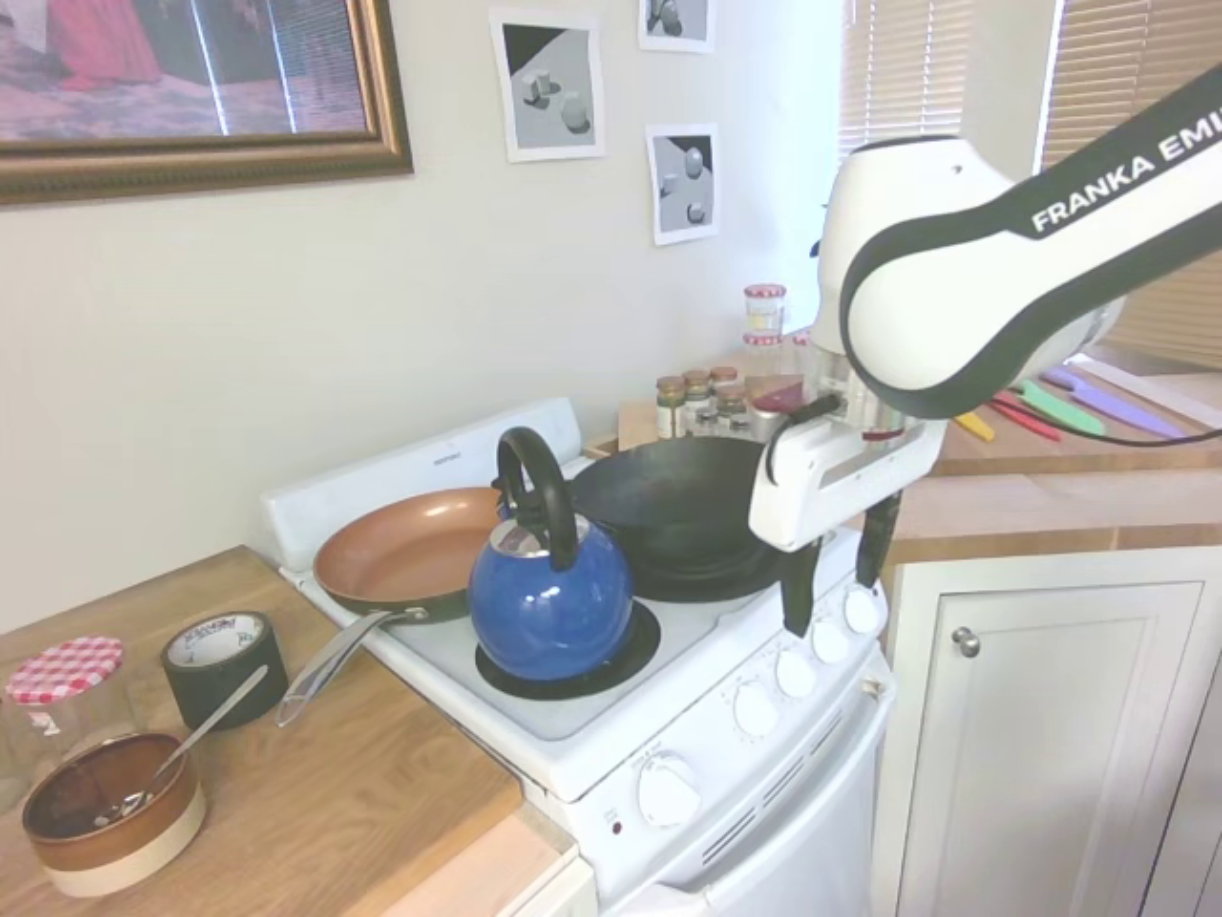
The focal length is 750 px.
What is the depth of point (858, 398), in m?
0.493
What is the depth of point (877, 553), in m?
0.611
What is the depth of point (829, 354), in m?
0.496
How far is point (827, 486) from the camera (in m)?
0.507
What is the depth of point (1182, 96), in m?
0.281
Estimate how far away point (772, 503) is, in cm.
49.6
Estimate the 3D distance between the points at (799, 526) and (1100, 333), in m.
0.205
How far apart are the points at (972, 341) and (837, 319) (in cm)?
15.1
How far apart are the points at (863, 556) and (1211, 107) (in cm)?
40.8
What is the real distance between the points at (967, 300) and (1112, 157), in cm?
7.4
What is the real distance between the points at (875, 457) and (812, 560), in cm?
8.7
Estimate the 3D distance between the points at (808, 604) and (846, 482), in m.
0.102
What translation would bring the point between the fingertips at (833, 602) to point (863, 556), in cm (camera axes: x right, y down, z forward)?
2.9, -3.6, 1.3
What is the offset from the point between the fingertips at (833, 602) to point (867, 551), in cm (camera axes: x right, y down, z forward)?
3.1, -4.1, 0.8
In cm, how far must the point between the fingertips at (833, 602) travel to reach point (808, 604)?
6.0
